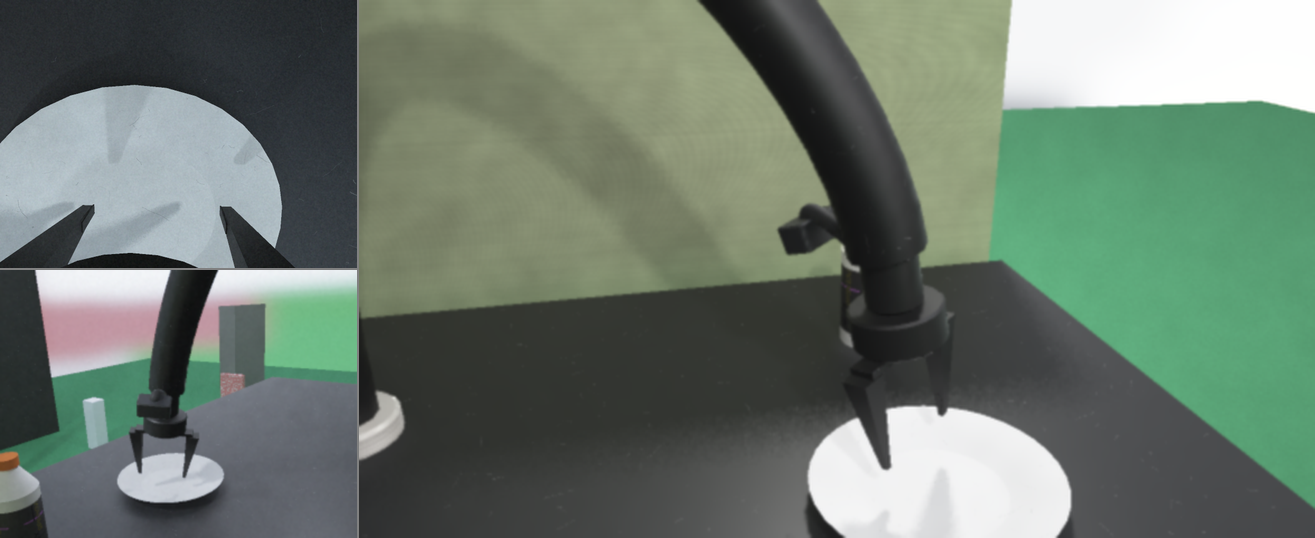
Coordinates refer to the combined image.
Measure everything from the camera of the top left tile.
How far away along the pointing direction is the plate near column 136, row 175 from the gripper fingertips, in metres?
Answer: 0.025 metres
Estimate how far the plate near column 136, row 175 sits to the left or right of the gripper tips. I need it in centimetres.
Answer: 1.5 centimetres left
